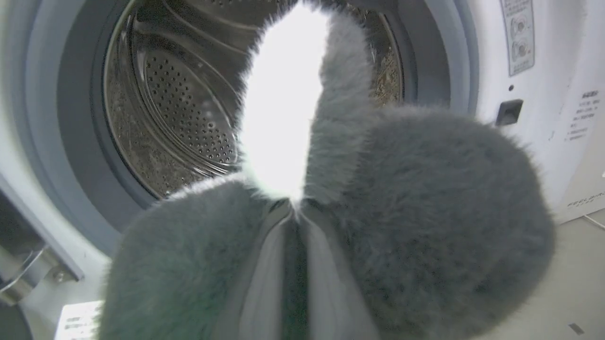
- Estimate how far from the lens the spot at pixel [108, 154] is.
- around 8.3 in
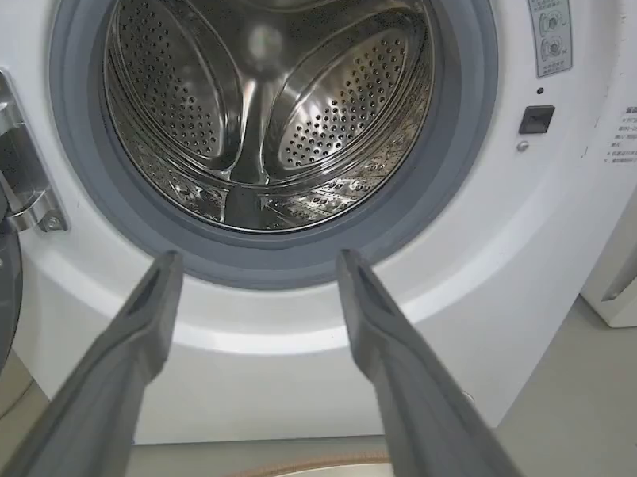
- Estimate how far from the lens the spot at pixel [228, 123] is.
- around 24.5 in
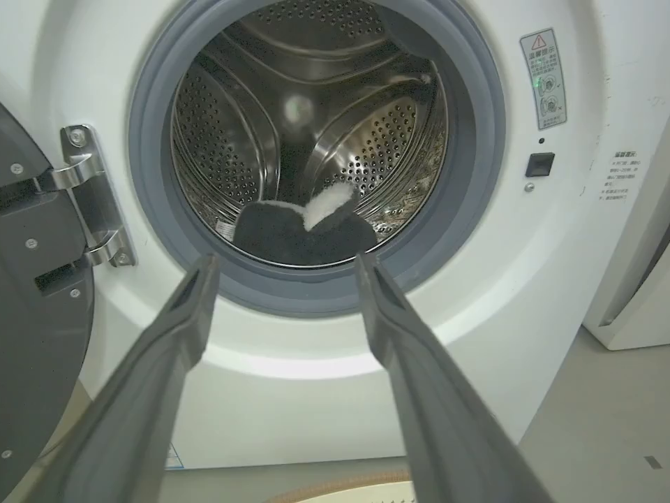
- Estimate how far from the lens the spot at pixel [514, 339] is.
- around 17.0 in
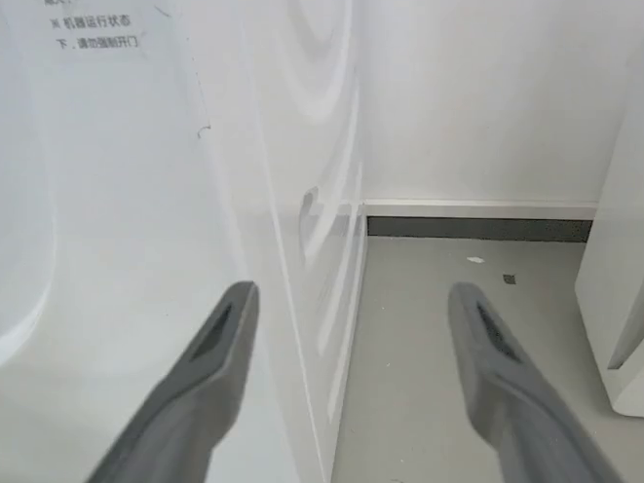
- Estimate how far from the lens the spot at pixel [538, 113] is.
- around 25.8 in
